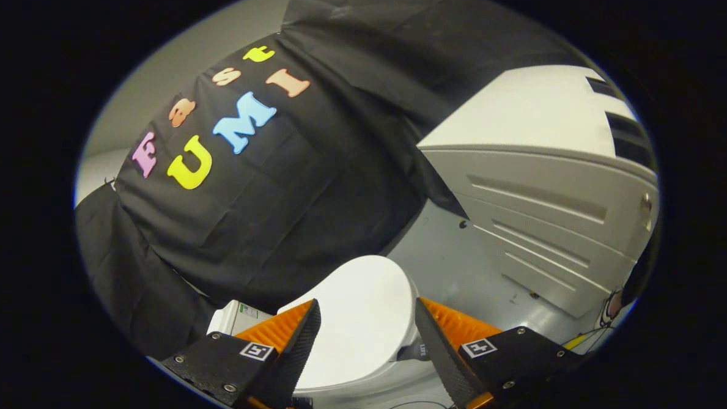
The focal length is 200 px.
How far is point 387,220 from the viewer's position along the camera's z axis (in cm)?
123.9

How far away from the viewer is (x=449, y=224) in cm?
91.3

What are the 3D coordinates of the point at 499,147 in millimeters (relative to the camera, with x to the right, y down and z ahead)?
(144, -74, 171)

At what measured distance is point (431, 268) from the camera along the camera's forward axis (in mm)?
806

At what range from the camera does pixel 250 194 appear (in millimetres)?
986

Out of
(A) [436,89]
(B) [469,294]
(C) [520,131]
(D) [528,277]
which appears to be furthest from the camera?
(A) [436,89]

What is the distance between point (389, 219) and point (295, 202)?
0.58 meters

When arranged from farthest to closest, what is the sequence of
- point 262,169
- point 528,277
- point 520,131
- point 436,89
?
point 262,169 → point 436,89 → point 528,277 → point 520,131

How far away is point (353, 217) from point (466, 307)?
32.09 inches

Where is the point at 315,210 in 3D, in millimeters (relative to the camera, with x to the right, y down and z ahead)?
(-269, 33, 1093)

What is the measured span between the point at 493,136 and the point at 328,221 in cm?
102.1

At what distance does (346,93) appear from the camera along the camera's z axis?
3.091 ft

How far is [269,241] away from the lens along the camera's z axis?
1039mm

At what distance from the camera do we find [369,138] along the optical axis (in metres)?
1.13

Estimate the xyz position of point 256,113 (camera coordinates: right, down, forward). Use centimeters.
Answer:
(-62.5, -62.4, 94.1)

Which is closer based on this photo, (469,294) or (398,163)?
(469,294)

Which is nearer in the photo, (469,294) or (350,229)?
(469,294)

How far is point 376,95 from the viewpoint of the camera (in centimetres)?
85.5

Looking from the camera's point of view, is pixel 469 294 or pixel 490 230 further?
pixel 469 294

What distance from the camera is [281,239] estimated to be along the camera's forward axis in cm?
105.6

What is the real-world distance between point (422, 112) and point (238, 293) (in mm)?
1547

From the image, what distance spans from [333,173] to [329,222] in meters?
0.31

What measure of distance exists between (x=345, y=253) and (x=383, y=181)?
0.55 m
